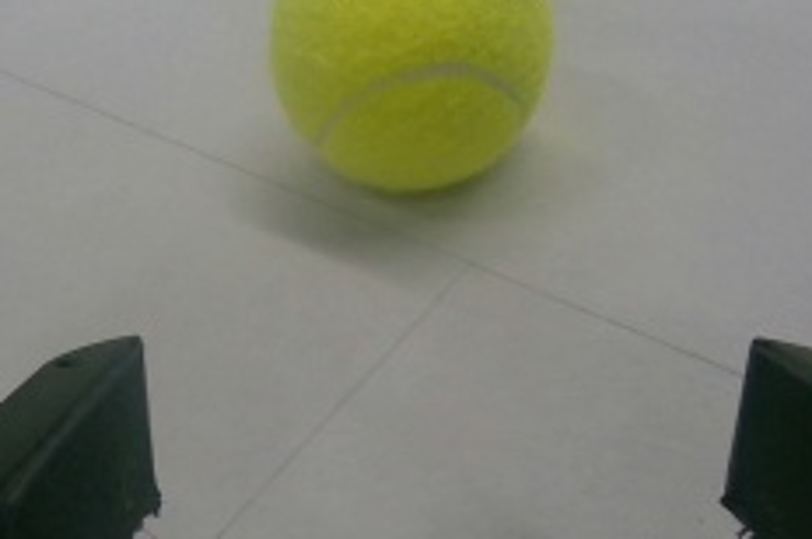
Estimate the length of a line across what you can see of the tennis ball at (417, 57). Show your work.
Real size ≈ 6.1 cm
Edges: (274, 57), (547, 57)
Apparent size = 547 - 274 = 273 px
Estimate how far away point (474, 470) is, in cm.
14.5
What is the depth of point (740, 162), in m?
0.193
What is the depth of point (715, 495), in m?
0.136
